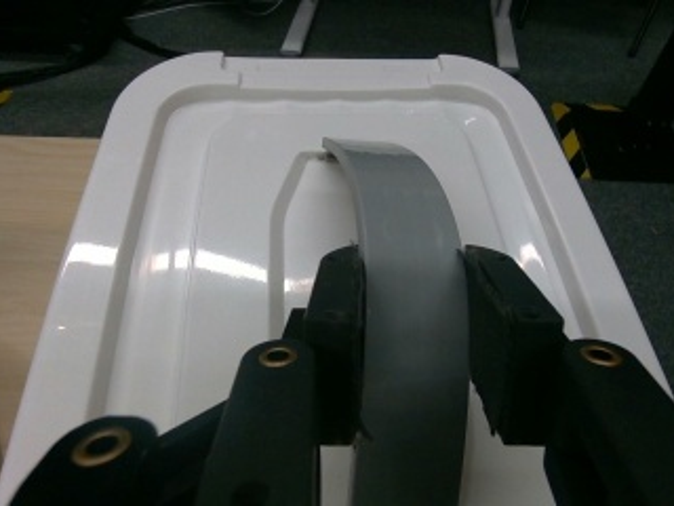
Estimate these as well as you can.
- What's the distance to the surface at (26, 222) from the camera position?
- approx. 12.9 inches
- distance from camera to the surface at (276, 471)?
- approx. 2.0 inches
- In three-dimensional space, how far apart are the surface at (64, 190) and the surface at (26, 222)?
- approx. 1.3 inches
- quick q: the surface at (620, 405) under 5.5 inches from the cam?
- yes
